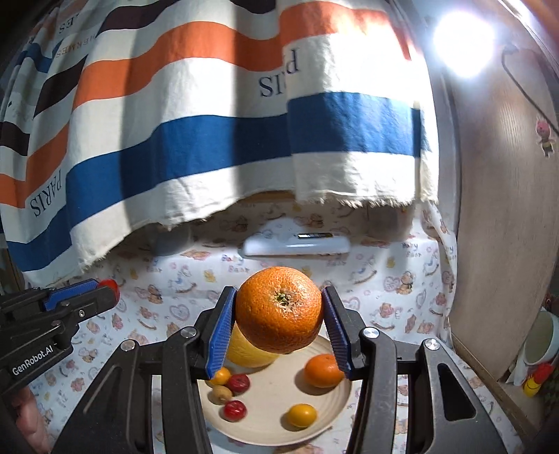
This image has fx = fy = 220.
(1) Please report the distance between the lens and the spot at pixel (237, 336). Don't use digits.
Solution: Twenty-two centimetres
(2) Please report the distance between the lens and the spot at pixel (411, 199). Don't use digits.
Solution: Twenty-one centimetres
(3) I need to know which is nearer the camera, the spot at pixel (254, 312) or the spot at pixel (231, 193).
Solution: The spot at pixel (254, 312)
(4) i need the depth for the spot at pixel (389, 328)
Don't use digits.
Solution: Twenty-eight centimetres
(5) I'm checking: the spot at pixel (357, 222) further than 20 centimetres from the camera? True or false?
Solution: True
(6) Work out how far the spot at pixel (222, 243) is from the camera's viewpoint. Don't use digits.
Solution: Thirty-three centimetres
